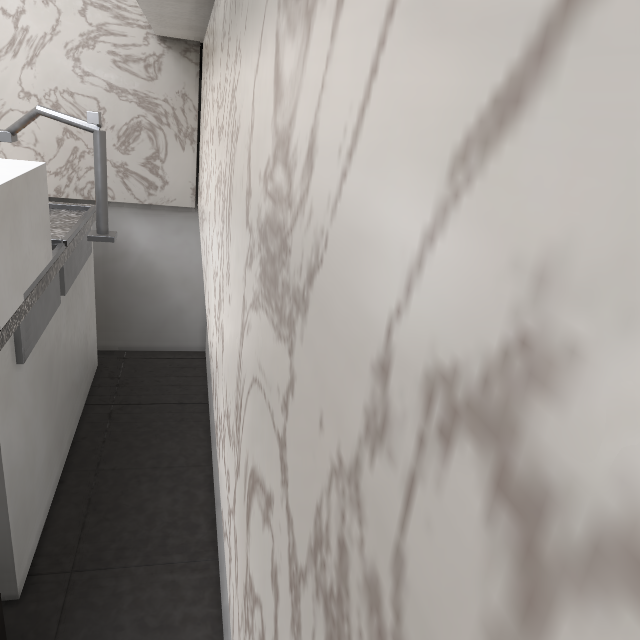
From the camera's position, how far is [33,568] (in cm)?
173.5

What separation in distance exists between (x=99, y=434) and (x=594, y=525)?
8.590 feet

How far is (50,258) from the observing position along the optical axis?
174.1 cm

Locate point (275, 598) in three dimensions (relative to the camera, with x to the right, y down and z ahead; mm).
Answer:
(-29, 181, 349)

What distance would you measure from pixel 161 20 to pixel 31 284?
3.823 feet

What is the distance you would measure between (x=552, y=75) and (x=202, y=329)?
3.284m

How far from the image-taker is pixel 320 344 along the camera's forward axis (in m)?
0.251

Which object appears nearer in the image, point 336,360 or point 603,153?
point 603,153

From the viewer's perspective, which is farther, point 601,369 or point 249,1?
point 249,1

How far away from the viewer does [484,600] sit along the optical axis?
0.112 meters

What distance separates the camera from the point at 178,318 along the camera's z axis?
3.228 metres

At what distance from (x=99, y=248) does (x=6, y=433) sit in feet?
5.576

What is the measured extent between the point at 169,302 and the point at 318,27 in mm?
3041

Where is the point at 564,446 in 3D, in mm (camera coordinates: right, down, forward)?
(41, 21, 90)

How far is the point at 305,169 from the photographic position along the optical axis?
0.957 feet

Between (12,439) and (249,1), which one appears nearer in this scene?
(249,1)

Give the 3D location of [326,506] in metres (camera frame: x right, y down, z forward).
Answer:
(0.003, 0.081, 0.234)

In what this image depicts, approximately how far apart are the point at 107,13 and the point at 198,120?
24.09 inches

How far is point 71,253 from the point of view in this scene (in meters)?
2.061

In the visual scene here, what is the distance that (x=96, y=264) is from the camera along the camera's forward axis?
3.003 m

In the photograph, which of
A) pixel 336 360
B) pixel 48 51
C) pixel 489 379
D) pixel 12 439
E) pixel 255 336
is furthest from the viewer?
pixel 48 51

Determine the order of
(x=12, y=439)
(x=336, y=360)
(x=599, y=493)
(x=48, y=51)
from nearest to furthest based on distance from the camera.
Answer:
(x=599, y=493) < (x=336, y=360) < (x=12, y=439) < (x=48, y=51)

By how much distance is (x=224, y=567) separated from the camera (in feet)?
5.309
